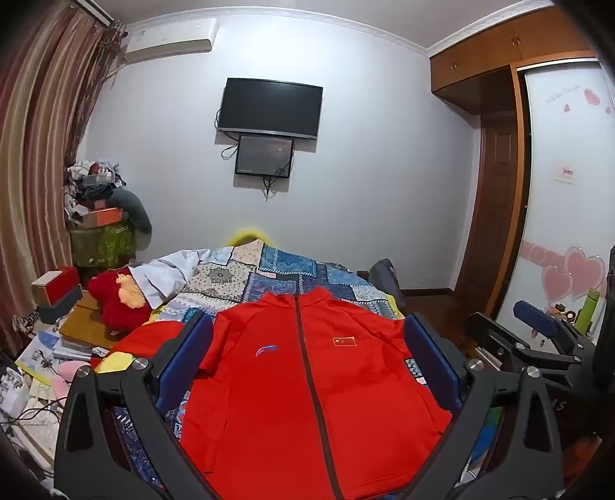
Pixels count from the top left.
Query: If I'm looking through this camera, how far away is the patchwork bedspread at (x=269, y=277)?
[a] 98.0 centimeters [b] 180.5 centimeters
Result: a
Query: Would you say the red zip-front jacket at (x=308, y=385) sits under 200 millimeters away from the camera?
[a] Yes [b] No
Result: b
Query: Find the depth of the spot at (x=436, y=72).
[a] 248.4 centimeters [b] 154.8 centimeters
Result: b
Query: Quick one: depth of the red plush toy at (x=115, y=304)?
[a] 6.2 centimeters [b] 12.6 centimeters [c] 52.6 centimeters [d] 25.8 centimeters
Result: c
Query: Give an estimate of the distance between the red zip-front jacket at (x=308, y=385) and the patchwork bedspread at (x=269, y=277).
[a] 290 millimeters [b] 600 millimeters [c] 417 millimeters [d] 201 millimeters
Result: b
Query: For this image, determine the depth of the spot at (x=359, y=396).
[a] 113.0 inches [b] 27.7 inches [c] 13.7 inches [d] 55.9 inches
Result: c
